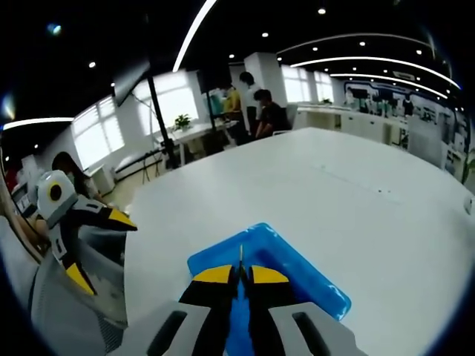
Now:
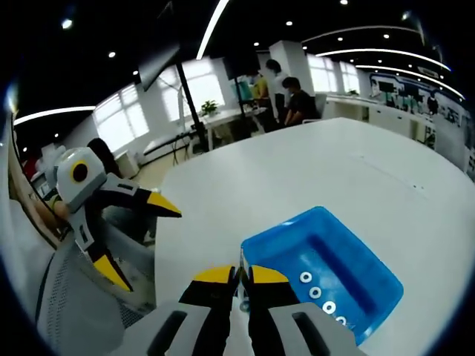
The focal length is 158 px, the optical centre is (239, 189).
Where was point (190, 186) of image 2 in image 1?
[156, 204]
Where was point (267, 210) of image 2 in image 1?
[222, 226]
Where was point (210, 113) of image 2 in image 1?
[183, 127]
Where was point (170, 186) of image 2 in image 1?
[139, 203]
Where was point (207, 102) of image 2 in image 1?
[180, 116]
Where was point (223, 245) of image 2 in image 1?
[181, 259]
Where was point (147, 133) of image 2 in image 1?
[122, 148]
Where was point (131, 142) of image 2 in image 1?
[107, 156]
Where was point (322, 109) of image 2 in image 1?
[293, 120]
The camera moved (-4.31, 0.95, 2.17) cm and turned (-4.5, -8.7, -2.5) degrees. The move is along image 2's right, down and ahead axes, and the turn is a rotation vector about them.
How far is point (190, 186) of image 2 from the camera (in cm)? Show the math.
In image 1: (156, 204)
Lens distortion: too large to triangulate
Estimated depth ≈ 44.9 cm
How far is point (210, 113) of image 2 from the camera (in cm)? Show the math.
In image 1: (183, 127)
Lens distortion: too large to triangulate
Estimated depth ≈ 266.9 cm
